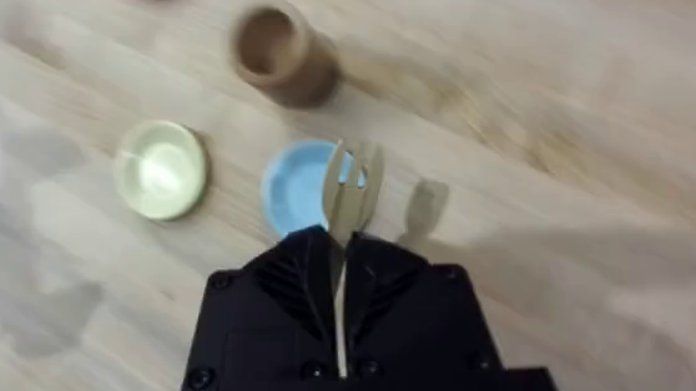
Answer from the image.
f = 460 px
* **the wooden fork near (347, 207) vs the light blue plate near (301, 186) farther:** The light blue plate.
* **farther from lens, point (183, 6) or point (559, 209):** Point (183, 6).
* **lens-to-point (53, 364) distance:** 38 cm.
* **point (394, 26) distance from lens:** 33 cm.
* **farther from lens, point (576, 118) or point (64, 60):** Point (64, 60).
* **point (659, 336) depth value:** 28 cm.
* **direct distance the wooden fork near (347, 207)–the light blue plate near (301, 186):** 15 cm.
